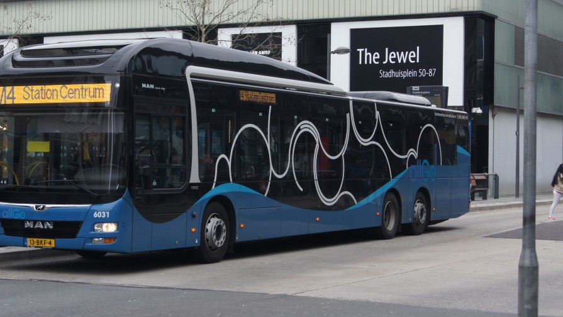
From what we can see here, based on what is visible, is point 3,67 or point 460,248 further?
point 460,248

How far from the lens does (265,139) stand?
15259 millimetres

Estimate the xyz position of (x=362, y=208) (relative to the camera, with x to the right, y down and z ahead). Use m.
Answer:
(1.63, 1.01, 18.29)

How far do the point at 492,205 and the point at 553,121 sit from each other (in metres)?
17.6

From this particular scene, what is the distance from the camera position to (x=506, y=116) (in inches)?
1636

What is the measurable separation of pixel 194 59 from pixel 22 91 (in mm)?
2607

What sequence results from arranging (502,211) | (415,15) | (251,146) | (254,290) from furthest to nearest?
(415,15) > (502,211) > (251,146) > (254,290)

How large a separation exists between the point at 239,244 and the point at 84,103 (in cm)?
640

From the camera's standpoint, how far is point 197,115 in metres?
13.6

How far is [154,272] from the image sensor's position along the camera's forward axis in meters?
13.1

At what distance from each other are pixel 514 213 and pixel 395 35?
1138 cm

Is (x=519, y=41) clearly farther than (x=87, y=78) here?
Yes

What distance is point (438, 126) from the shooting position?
70.5 feet

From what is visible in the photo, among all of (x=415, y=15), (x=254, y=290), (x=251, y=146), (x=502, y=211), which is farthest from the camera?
(x=415, y=15)

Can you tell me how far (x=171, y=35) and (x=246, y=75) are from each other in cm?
2358

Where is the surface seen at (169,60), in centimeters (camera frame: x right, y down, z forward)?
(-164, -144, 1323)

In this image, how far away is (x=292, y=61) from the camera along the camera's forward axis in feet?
130

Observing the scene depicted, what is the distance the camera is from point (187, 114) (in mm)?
13448

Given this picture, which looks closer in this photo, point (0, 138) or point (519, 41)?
point (0, 138)

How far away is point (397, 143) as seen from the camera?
19.7 metres

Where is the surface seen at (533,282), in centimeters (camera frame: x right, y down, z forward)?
(138, 68, 499)

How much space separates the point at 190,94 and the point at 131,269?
2778 mm

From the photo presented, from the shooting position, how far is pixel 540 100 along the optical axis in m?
46.0
